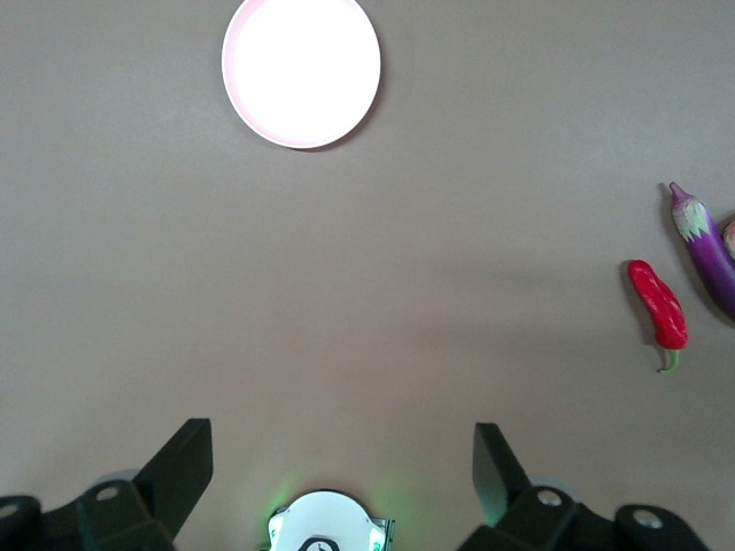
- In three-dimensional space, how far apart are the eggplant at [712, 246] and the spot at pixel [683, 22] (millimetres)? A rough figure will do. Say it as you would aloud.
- two hundred seventy-seven millimetres
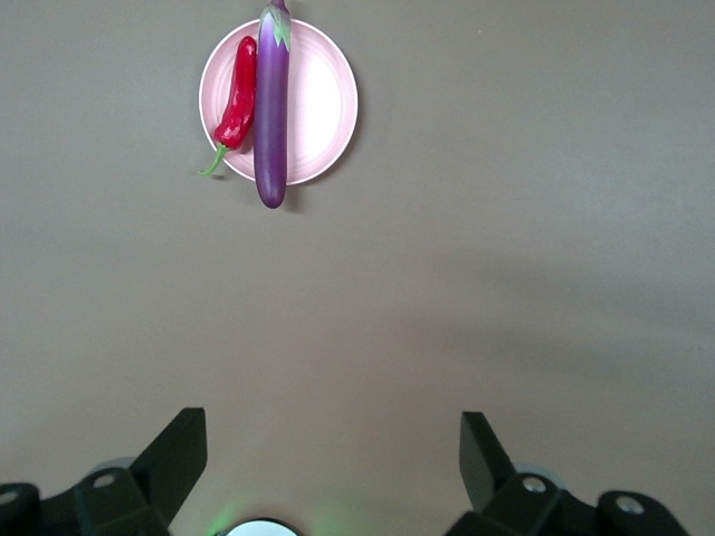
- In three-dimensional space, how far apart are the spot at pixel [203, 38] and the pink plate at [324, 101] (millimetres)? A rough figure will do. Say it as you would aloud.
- one hundred seventy-four millimetres
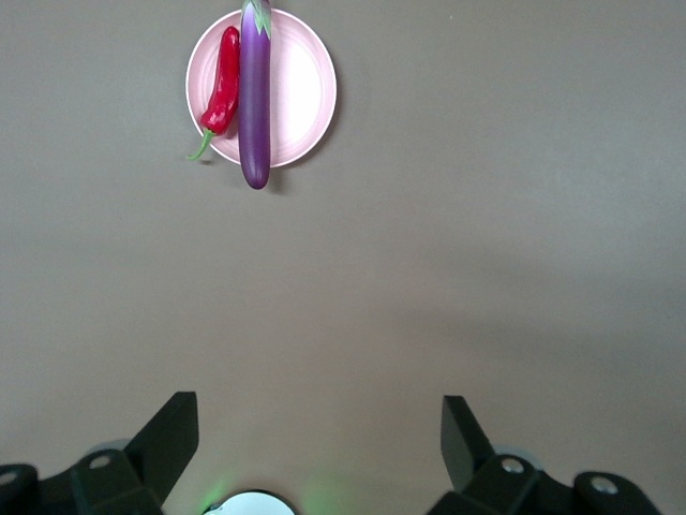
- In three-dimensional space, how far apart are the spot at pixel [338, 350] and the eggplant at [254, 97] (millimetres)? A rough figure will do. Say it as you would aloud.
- three hundred sixty-nine millimetres
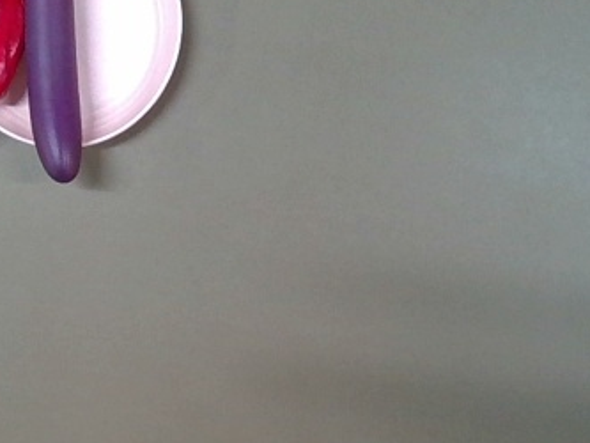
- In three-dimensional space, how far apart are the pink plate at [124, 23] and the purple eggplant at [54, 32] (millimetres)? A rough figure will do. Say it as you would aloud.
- sixty-six millimetres
